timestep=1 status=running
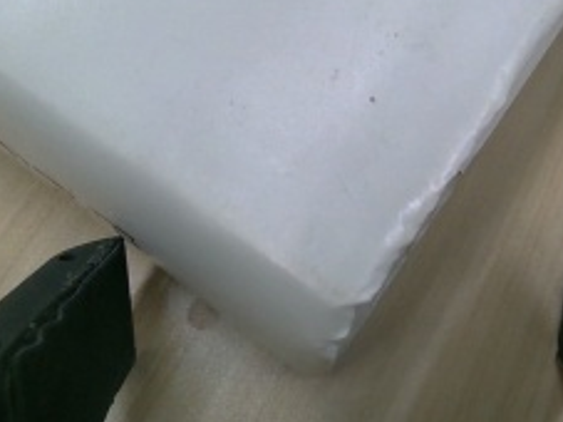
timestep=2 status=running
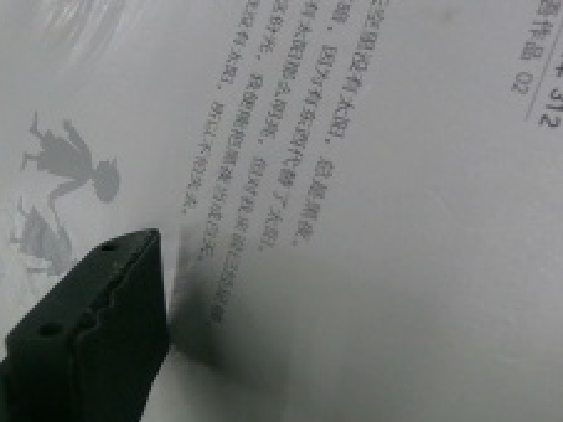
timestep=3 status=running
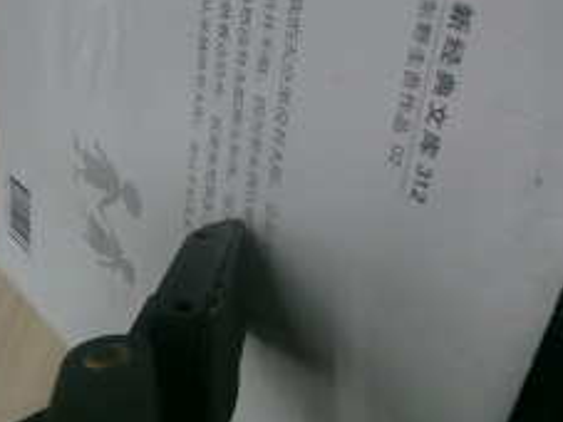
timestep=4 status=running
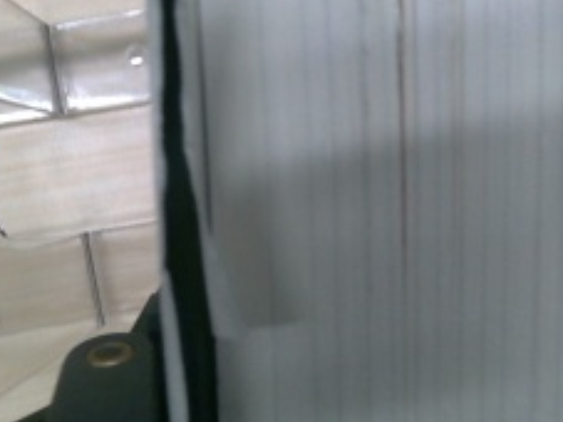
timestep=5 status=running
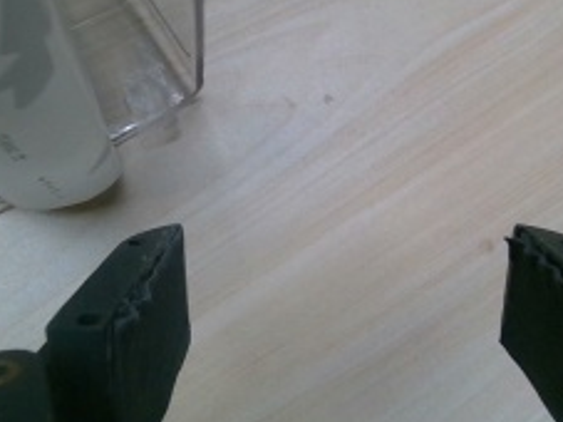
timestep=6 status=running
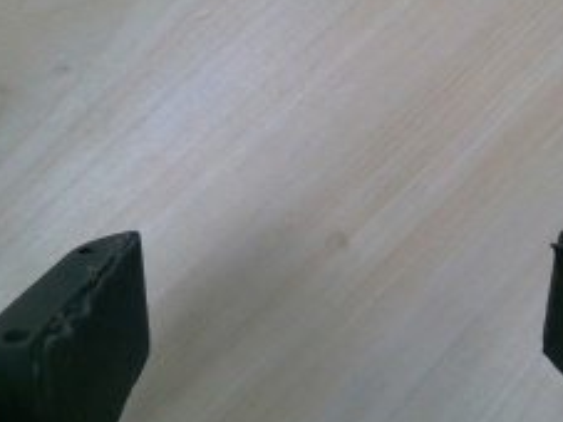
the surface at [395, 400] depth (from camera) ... 14.1 cm
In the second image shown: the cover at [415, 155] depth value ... 7.4 cm
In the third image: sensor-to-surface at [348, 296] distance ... 8.8 cm
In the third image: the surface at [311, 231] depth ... 9.2 cm
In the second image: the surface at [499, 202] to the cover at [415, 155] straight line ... 1.3 cm
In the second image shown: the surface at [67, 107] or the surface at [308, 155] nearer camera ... the surface at [308, 155]
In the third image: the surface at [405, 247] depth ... 7.9 cm
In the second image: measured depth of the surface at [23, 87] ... 13.3 cm
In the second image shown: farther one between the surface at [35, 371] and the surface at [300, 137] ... the surface at [300, 137]
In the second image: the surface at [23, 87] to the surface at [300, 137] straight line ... 8.5 cm
